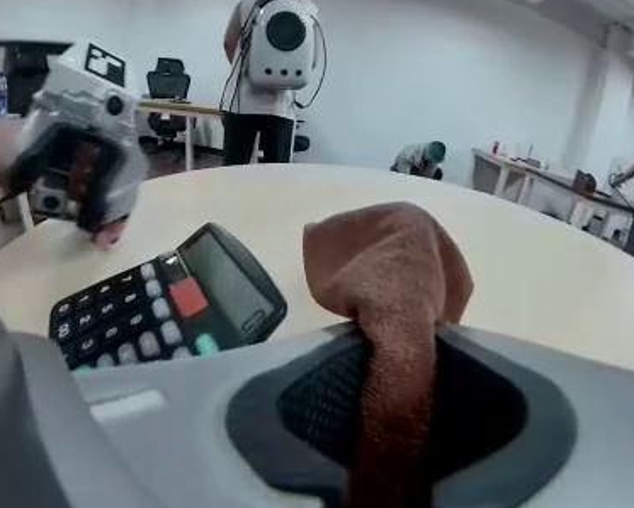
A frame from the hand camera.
camera to the point at [401, 11] distance pls
a) 6 ft b) 11 ft c) 4 ft
a
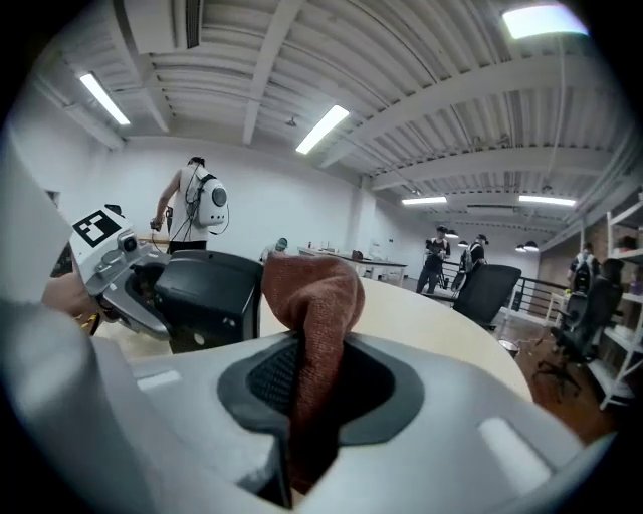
camera to the point at [320, 122] distance pls
a) 5 ft b) 3 ft
a
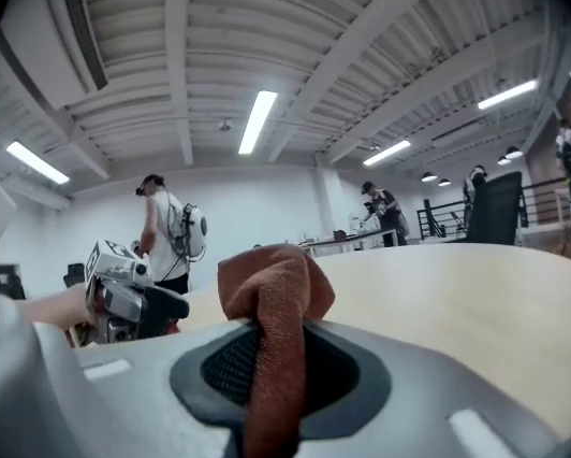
camera to the point at [407, 136] distance pls
a) 1 ft b) 11 ft c) 2 ft d) 5 ft
b
